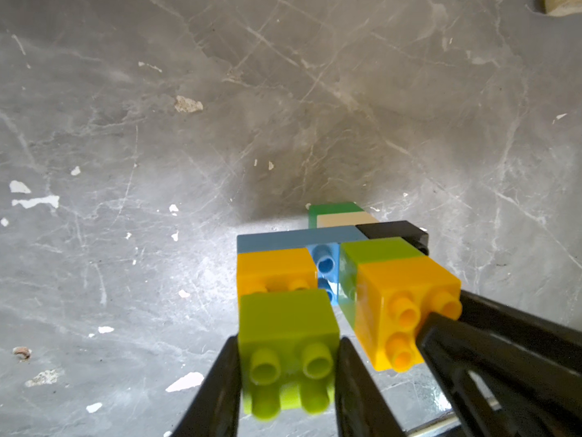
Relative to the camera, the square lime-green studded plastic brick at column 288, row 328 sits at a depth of 8.5 centimeters.
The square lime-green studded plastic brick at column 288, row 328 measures 2.9 centimeters across.
